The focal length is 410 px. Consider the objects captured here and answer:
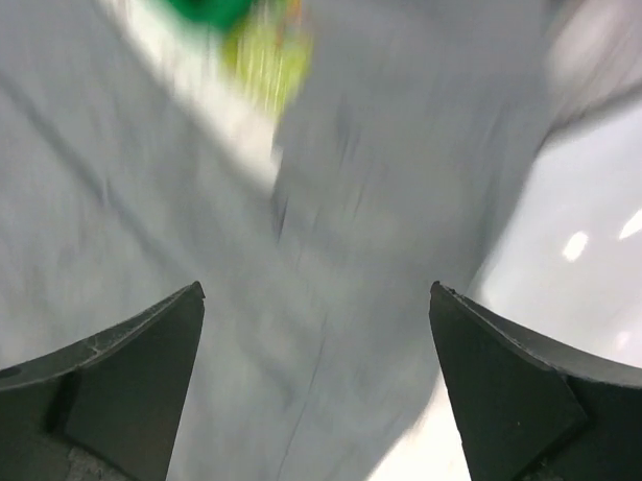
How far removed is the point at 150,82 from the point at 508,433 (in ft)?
1.152

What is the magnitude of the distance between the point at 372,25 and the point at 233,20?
0.103m

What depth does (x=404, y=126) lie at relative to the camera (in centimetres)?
29.3

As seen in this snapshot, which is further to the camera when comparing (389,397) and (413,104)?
(389,397)

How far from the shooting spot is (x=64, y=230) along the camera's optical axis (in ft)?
1.106

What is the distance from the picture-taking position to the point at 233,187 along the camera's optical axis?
1.088ft

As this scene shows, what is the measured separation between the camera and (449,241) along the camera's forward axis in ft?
0.964

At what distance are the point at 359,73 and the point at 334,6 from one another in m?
0.049

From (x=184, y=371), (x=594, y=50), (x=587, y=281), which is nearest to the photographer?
(x=184, y=371)

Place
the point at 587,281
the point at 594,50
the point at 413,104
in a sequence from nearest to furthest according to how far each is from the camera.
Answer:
the point at 587,281, the point at 413,104, the point at 594,50

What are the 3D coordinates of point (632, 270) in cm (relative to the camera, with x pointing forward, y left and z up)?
(25.3, -19.5, -1.9)

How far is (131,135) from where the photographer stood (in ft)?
1.099

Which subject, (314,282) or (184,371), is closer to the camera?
(184,371)

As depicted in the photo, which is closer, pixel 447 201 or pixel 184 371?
pixel 184 371

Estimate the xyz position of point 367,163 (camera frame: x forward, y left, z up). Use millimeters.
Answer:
(295, -34, 56)

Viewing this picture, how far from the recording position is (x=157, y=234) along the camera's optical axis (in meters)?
0.335

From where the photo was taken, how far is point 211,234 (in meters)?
0.333

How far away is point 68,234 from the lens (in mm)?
337

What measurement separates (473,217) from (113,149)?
29.0 cm

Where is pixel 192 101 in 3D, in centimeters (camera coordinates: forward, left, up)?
(33.3, 10.6, 11.4)

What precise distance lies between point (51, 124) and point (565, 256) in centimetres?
40.5

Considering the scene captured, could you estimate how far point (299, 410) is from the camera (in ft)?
1.096

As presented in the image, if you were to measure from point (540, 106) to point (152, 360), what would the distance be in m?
0.305
